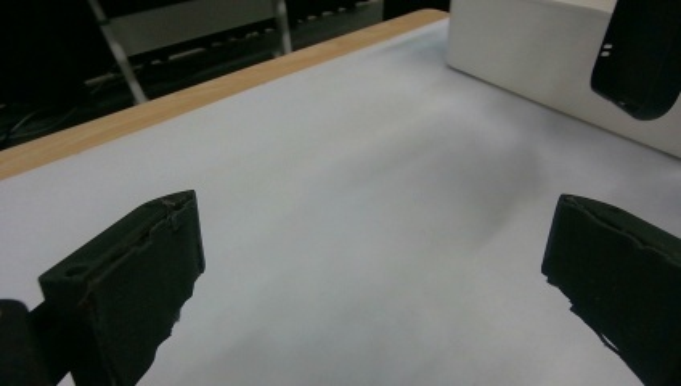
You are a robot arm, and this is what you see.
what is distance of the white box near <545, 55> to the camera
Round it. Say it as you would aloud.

Thirteen inches.

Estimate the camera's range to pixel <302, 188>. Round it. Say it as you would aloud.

Eleven inches.

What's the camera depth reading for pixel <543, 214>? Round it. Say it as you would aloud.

Ten inches.

